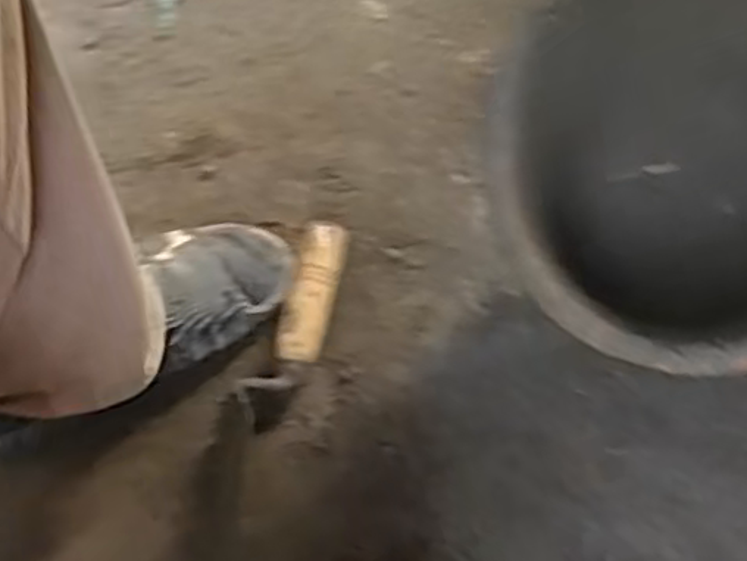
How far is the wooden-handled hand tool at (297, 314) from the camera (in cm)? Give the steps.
Edges: (343, 227), (252, 429)
Physical span across the line of sight ~ 17.4 cm
Span in the image = sqrt((343 - 252)**2 + (429 - 227)**2) = 222 px
Focal length ~ 910 px
Distance = focal length * physical span / span in the image = 910 * 17.4 / 222 = 71.3 cm
